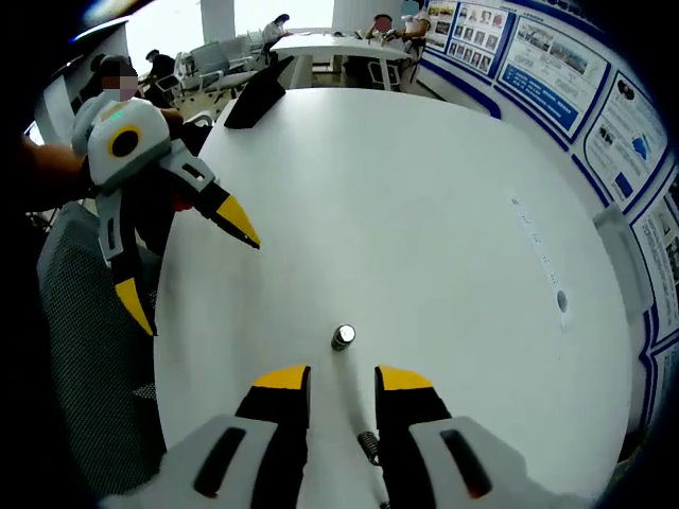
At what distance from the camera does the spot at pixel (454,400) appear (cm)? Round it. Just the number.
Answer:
18
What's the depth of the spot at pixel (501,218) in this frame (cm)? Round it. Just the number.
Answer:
30
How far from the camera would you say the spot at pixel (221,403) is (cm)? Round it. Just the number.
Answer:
16
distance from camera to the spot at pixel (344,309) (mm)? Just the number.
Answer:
216
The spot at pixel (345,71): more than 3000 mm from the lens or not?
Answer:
No
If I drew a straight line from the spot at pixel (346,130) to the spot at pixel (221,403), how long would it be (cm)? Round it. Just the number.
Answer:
45
